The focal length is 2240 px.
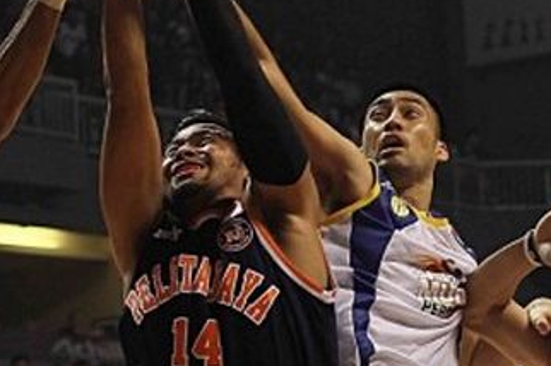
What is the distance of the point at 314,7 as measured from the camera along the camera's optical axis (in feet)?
94.8

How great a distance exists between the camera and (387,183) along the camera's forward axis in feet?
19.6

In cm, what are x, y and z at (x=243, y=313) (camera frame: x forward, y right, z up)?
(516, -7, -30)

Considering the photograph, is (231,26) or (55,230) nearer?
(231,26)

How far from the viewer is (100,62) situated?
23.7m

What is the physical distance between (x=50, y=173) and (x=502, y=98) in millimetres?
8335

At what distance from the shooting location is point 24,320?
24364 millimetres

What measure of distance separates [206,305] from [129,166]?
16.4 inches

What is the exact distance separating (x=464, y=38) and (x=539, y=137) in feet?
5.32

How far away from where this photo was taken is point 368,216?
5787 millimetres

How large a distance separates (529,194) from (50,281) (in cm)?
540

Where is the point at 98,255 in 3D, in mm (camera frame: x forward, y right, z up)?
(23774, -1865, -765)

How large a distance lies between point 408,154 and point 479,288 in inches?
16.3

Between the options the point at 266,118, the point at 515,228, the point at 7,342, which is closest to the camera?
the point at 266,118

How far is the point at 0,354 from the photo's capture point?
20.1 metres

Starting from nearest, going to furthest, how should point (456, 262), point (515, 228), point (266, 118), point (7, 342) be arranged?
1. point (266, 118)
2. point (456, 262)
3. point (7, 342)
4. point (515, 228)

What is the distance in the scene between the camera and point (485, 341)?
245 inches

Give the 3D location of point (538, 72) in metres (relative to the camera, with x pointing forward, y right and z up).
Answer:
(27.55, 3.24, 1.36)

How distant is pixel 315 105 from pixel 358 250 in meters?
19.5

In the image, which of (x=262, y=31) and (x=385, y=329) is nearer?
(x=385, y=329)

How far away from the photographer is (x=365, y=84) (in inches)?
1100

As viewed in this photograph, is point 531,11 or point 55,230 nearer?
point 55,230

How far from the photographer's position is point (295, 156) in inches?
200
